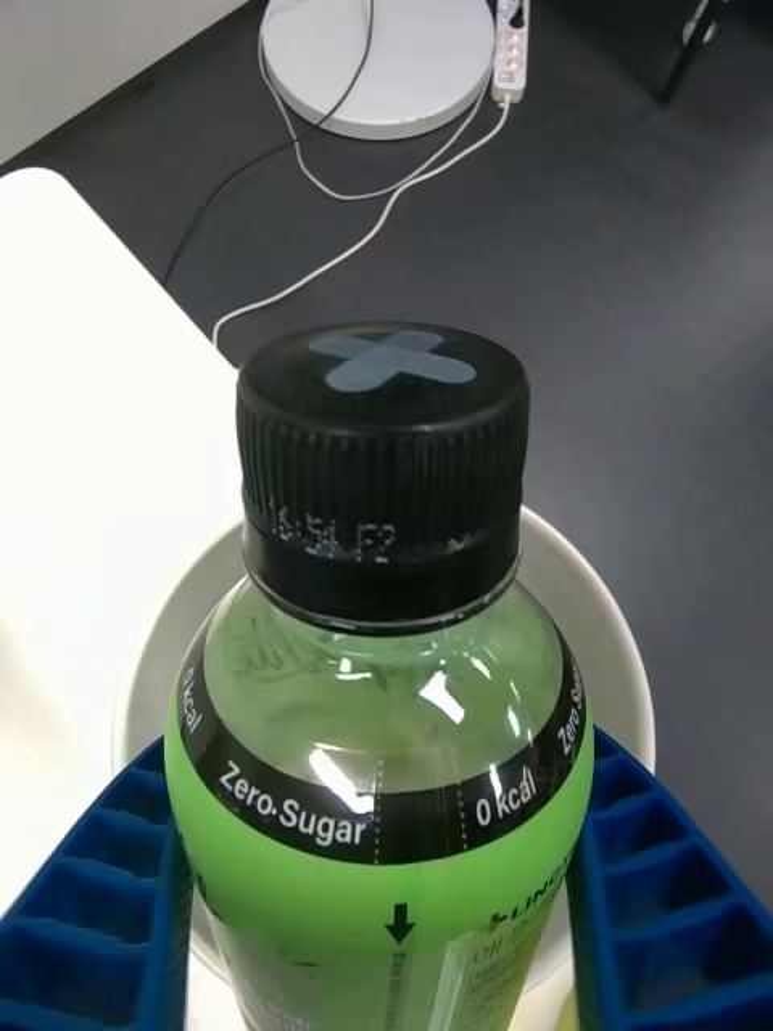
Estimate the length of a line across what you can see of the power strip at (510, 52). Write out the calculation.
Actual size ≈ 8.0 cm
Opposite edges: (495, 52), (527, 54)
Apparent size = √((527 - 495)² + (54 - 52)²) = 32 px
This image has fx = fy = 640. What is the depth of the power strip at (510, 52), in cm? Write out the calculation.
Distance from the camera = focal length × actual size / apparent size = 640 × 8.0 / 32 = 160.0 cm
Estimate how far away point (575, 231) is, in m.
1.433
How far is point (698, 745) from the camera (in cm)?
111.1
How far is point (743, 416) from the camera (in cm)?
129.4
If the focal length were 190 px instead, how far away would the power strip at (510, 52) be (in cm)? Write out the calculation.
Distance from the camera = focal length × actual size / apparent size = 190 × 8.0 / 32 = 47.5 cm
